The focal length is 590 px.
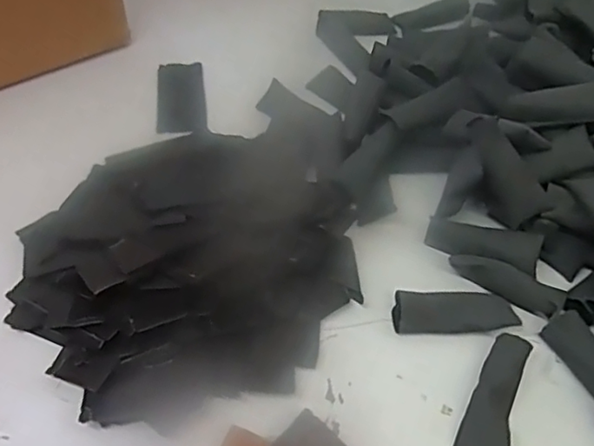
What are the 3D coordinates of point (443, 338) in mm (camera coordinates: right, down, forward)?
(128, 101, 523)

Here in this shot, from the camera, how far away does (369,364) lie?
506 millimetres

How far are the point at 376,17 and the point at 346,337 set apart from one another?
1.580 ft

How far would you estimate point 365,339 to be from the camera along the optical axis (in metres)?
0.52

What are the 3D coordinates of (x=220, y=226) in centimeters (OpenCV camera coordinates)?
(-6.8, 0.3, 52.1)

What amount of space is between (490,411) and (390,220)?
0.20 metres

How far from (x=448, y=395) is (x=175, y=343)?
0.23 m

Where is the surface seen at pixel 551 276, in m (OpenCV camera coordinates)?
(0.242, 0.050, 0.571)

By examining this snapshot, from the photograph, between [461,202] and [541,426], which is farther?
[461,202]

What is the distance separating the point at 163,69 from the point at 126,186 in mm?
222

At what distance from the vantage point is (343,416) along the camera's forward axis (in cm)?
48.0

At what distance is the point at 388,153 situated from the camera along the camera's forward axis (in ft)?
2.05

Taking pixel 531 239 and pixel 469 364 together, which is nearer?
pixel 469 364

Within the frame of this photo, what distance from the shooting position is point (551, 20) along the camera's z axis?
2.104 feet

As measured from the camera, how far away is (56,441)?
1.473 ft

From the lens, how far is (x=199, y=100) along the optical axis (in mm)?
703

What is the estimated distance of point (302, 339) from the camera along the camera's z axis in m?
0.50

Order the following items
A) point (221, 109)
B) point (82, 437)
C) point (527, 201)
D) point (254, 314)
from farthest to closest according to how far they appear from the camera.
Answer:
point (221, 109) > point (527, 201) > point (254, 314) > point (82, 437)

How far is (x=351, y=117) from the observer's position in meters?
0.63

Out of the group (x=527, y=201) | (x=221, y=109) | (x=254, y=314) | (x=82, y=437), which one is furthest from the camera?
(x=221, y=109)

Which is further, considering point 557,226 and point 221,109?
point 221,109

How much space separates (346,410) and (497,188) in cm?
24.1

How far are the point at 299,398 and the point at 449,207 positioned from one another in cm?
23.9
